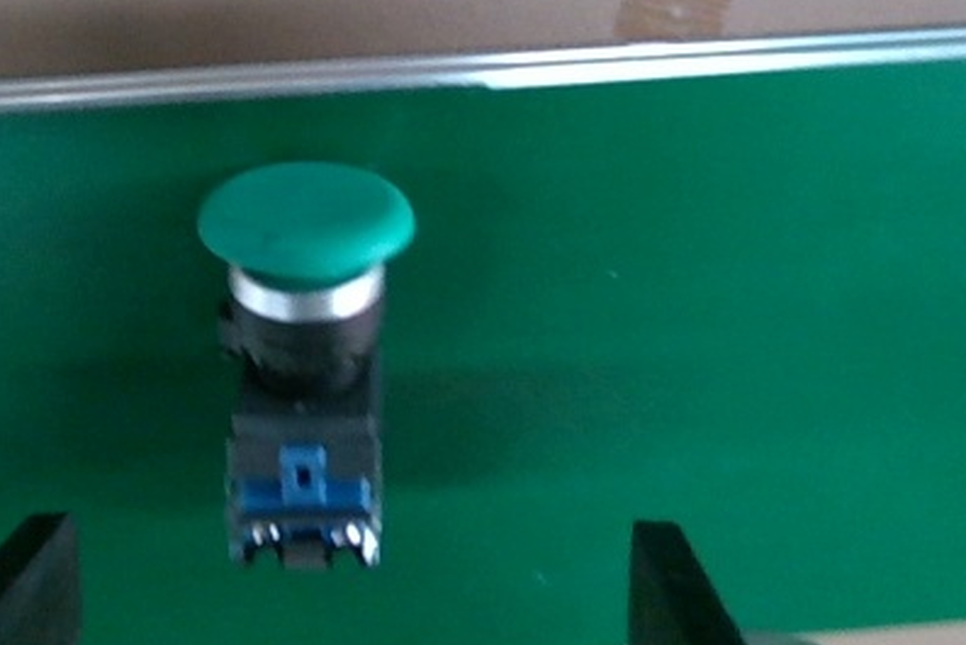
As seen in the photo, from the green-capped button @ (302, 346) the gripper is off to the right.
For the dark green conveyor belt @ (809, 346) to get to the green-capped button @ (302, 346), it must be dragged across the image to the left.
